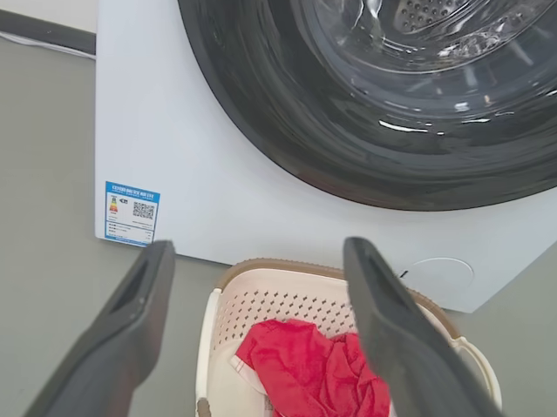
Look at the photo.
<question>Is the blue-edged printed label more than 0.1 m wide from edge to edge? Yes or no?</question>
<answer>No</answer>
<question>Which vertical direction in the frame gets the blue-edged printed label over to the laundry basket @ (268, 289)?</question>
<answer>Down</answer>
<question>Looking from the blue-edged printed label in the image, is the white washing machine @ (404, 60) up or down?</question>
<answer>Up</answer>
<question>To bring the white washing machine @ (404, 60) to the blue-edged printed label, is the motion to the right or to the left in the image?</question>
<answer>Left</answer>
<question>which way does the laundry basket @ (268, 289) need to move to get to the white washing machine @ (404, 60)? left or right?</question>
<answer>Right</answer>
<question>Toward the red garment @ (322, 386), does the laundry basket @ (268, 289) need to move up or down in the image?</question>
<answer>Down</answer>
<question>Which side of the image would the blue-edged printed label move toward on its way to the red garment @ (322, 386), the left or the right?</question>
<answer>Right</answer>
